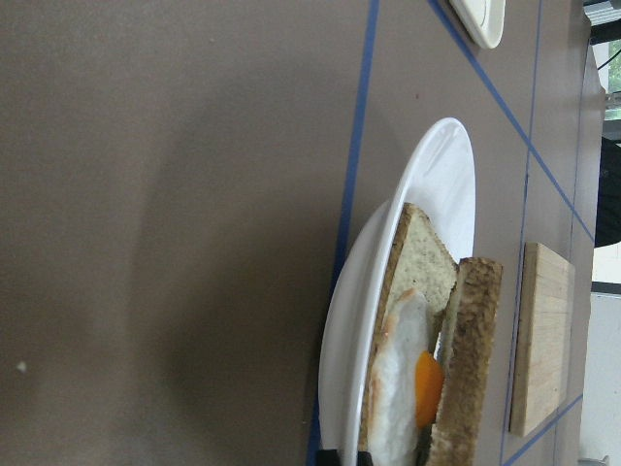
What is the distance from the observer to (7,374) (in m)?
0.118

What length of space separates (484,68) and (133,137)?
1.234 feet

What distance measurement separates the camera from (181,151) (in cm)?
15.8

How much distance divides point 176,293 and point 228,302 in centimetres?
2.5

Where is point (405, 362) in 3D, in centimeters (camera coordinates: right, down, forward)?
(3.6, 4.9, 17.3)

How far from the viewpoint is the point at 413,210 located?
19.1cm

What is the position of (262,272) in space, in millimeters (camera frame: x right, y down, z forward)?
(-21, 16, 192)

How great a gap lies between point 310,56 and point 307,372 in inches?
5.96

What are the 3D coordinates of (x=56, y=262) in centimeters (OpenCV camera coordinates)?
(-7.1, 0.8, 12.7)

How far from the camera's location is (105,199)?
13.7 centimetres

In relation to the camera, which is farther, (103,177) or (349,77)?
(349,77)

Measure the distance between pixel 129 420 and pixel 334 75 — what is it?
0.179 m

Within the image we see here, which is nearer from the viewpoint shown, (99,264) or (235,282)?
(99,264)

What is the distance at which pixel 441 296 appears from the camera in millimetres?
197

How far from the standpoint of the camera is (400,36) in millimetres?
285

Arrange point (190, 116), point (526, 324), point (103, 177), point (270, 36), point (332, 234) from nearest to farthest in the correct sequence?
point (103, 177) < point (190, 116) < point (270, 36) < point (332, 234) < point (526, 324)

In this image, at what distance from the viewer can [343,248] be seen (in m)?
0.239

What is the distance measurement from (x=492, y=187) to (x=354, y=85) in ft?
0.876

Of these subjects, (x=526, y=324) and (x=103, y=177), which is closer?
(x=103, y=177)

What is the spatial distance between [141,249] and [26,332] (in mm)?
40

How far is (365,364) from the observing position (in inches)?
6.10

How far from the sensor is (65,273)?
12.9 centimetres

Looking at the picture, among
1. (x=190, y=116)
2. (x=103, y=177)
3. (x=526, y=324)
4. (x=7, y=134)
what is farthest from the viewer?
(x=526, y=324)
